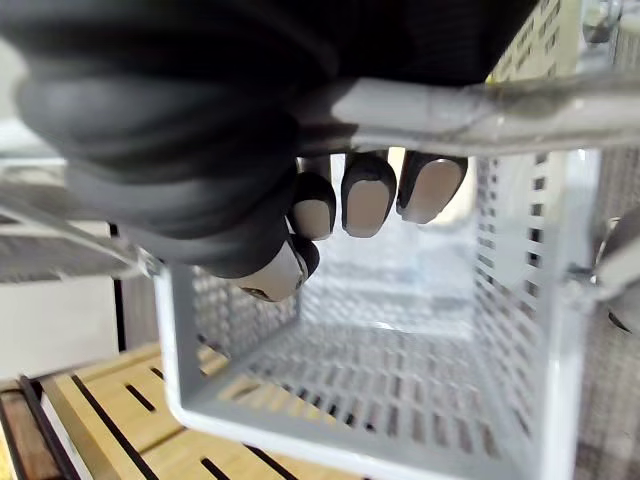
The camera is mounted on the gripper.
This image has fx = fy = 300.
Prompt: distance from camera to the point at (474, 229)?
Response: Roughly 329 mm from the viewpoint.

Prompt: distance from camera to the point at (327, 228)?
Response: Roughly 108 mm from the viewpoint.

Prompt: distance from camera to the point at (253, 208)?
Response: Roughly 62 mm from the viewpoint.

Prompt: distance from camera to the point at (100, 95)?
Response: Roughly 39 mm from the viewpoint.

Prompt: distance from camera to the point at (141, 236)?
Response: Roughly 63 mm from the viewpoint.

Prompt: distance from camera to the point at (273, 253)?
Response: Roughly 81 mm from the viewpoint.

